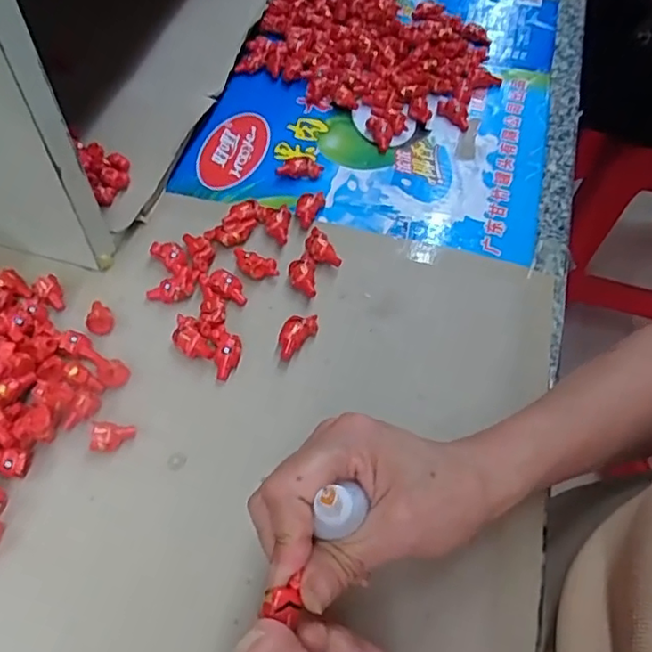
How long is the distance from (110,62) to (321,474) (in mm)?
472

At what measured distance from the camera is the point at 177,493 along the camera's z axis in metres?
0.345

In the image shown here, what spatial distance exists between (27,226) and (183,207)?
112mm

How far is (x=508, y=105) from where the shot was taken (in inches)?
21.66

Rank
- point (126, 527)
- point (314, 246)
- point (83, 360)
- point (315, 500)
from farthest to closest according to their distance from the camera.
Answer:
1. point (314, 246)
2. point (83, 360)
3. point (126, 527)
4. point (315, 500)

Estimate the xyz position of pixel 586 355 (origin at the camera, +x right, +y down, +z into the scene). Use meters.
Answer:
(0.546, 0.063, 1.250)

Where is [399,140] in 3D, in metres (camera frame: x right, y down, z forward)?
(0.064, -0.161, 0.518)

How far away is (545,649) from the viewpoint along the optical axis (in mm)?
312

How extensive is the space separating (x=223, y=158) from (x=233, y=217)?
0.279 feet

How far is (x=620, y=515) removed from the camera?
315 mm

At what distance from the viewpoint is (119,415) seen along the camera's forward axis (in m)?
0.368

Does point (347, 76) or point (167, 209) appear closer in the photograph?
point (167, 209)

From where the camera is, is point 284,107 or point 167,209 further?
point 284,107

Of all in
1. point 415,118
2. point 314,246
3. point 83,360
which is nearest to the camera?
point 83,360

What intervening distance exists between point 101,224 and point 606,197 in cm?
93.3

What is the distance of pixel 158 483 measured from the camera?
349 millimetres

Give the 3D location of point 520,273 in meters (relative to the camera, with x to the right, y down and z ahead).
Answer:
(0.147, -0.040, 0.450)

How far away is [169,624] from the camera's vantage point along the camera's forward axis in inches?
12.09

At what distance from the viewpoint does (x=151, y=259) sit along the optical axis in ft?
1.412

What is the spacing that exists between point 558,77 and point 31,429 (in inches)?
22.14

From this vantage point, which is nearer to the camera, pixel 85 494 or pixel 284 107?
pixel 85 494

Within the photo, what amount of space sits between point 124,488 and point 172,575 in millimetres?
58

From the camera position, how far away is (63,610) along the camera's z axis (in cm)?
30.9
